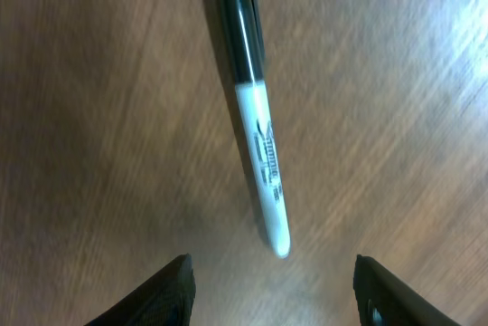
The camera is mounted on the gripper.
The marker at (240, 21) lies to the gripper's left.
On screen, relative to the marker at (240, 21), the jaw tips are lower.
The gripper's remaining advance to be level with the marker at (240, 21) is 49 mm.
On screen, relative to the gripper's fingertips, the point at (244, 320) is lower.
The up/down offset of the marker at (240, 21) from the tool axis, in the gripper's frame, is 73 mm up.
